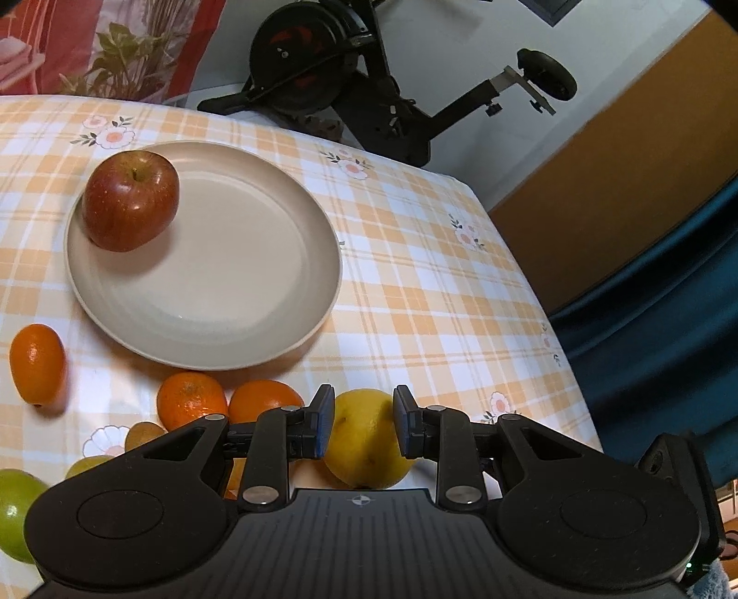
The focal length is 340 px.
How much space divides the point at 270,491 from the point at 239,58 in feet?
5.179

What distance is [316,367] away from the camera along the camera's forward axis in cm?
22.7

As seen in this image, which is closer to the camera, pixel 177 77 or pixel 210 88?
pixel 177 77

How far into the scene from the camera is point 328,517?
5.5 cm

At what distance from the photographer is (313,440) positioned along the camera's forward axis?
100 mm

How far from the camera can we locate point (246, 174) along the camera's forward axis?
0.853 ft

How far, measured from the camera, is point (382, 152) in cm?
109.4

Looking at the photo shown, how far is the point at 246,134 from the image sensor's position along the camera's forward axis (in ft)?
1.047

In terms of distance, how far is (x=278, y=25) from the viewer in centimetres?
90.9

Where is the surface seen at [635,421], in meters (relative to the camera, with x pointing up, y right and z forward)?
(-0.200, 0.502, 0.459)

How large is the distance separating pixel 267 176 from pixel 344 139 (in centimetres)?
118.6

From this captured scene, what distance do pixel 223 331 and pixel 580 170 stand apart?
76.8 cm

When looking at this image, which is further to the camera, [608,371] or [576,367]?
[576,367]

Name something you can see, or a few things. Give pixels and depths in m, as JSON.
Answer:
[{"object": "red apple", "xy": [130, 200], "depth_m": 0.151}, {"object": "beige plate", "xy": [258, 299], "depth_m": 0.224}]

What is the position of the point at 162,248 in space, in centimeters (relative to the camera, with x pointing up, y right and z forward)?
(4.3, -13.3, 20.0)

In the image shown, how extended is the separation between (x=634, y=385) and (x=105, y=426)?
727 millimetres

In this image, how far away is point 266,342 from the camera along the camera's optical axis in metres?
0.202

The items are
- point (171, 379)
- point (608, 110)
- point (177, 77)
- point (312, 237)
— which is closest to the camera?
point (171, 379)
